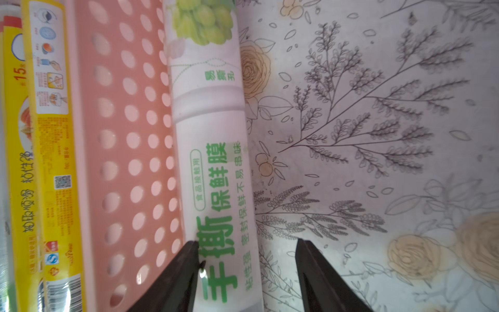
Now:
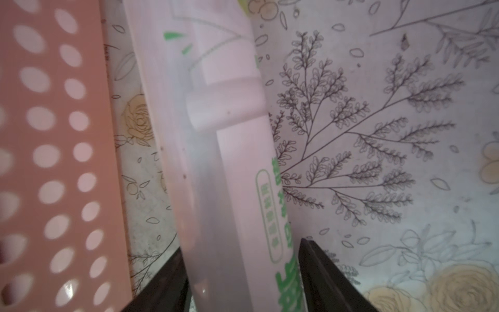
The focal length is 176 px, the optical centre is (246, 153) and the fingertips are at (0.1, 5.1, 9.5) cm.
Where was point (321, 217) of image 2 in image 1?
[346, 171]
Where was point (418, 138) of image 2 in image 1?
[432, 96]
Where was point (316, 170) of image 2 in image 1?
[340, 130]
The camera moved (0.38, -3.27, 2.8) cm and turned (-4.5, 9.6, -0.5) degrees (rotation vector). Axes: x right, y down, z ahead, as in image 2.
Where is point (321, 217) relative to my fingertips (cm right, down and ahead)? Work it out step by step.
In image 1: (346, 171)
Lens distortion: small
Corrected for the turn = (346, 171) rotated by (4.5, -9.6, 0.5) degrees = (310, 157)
Shift in y = 157 - 217 = -60 px
Pixels from centre = 157 - 153 = 4 px
Depth = (focal length * move down - pixels from centre * move ahead) / shift = (176 * (-3.27) - 4 * 2.8) / (-60) = (-575.52 - 11.2) / (-60) = -586.72 / (-60) = 9.8 cm
Right of the camera ≈ 4.2 cm
Down from the camera ≈ 3.3 cm
Offset = (right, down, depth) - fingertips = (4.2, 3.3, 9.8) - (0.1, 5.1, 9.5) = (4.1, -1.8, 0.3) cm
Between the fingers? maybe
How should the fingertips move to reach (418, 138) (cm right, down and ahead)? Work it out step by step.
In image 1: (432, 96)
Lens distortion: small
Corrected for the turn = (432, 96) rotated by (4.5, -9.6, 0.5) degrees = (383, 91)
Shift in y = 91 - 138 = -47 px
Pixels from centre = 91 - 153 = -62 px
Depth = (focal length * move down - pixels from centre * move ahead) / shift = (176 * (-3.27) - (-62) * 2.8) / (-47) = (-575.52 - (-173.6)) / (-47) = -401.92 / (-47) = 8.6 cm
Right of the camera = (x - centre x) * depth / focal length = (418 - 246) * 8.6 / 176 = 8.4 cm
Down from the camera = (y - centre y) * depth / focal length = (138 - 153) * 8.6 / 176 = -0.7 cm
Offset = (right, down, depth) - fingertips = (8.4, -0.7, 8.6) - (0.1, 5.1, 9.5) = (8.3, -5.8, -0.9) cm
Between the fingers? no
